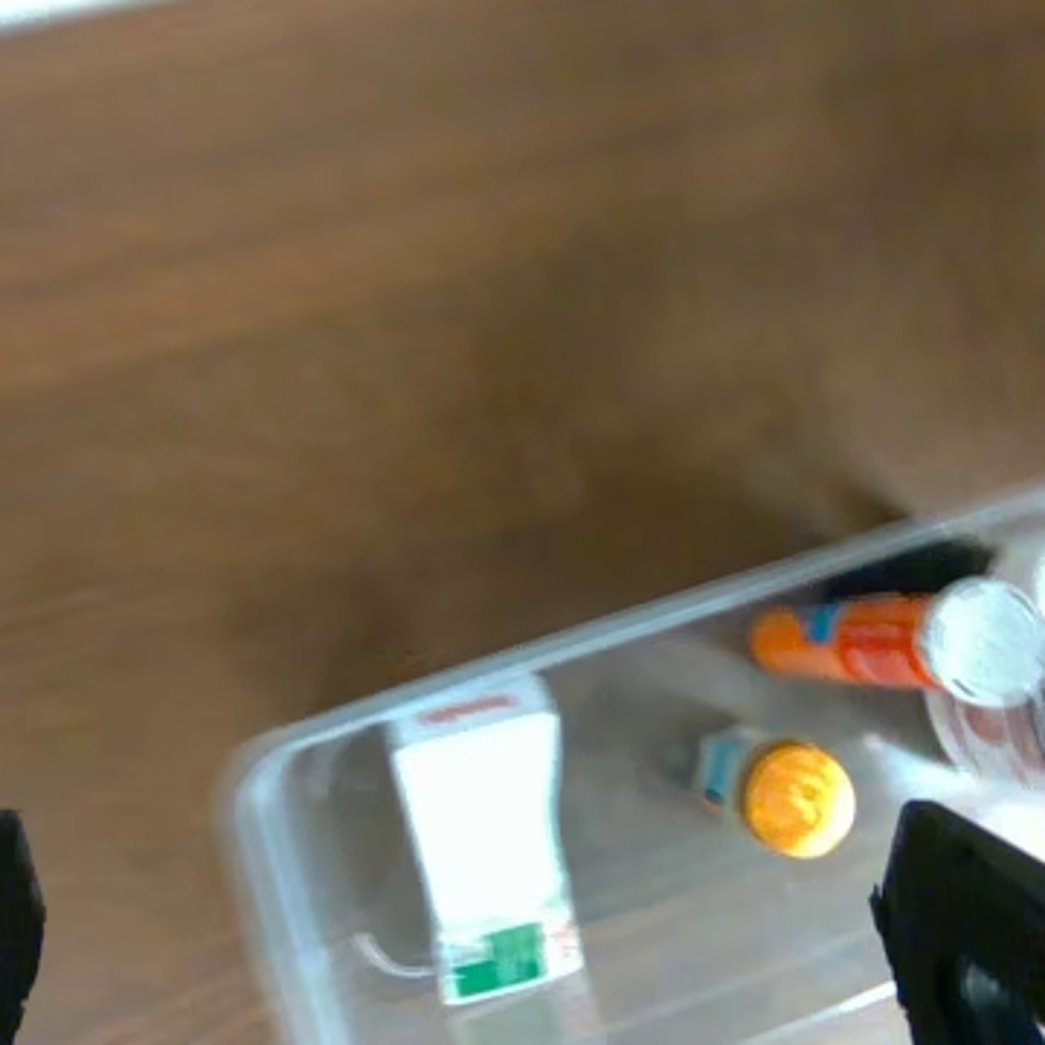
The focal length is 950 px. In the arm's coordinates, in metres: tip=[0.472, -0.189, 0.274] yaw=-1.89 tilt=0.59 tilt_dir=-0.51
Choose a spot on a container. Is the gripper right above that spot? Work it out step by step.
Container: pixel (735, 956)
Where the gripper would land: (375, 697)
Offset right in the picture ≈ 0.148 m
Offset up in the picture ≈ -0.104 m
Picture right, in the arm's axes = (cos(yaw), sin(yaw)) = (cos(-1.89), sin(-1.89)) = (-0.314, -0.949)
Picture up, in the arm's axes = (-sin(yaw), cos(yaw)) = (0.949, -0.314)
Move = offset right × picture right + offset up × picture up = 0.148 × (-0.314, -0.949) + (-0.104) × (0.949, -0.314) = (-0.145, -0.108) m
Target = tip + move = (0.472, -0.189) + (-0.145, -0.108) = (0.327, -0.297) m
Distance to move = √((-0.145)² + (-0.108)²) = 0.181 m
Lined up (within 0.02 m)? 0.181 ≥ 0.02, so no
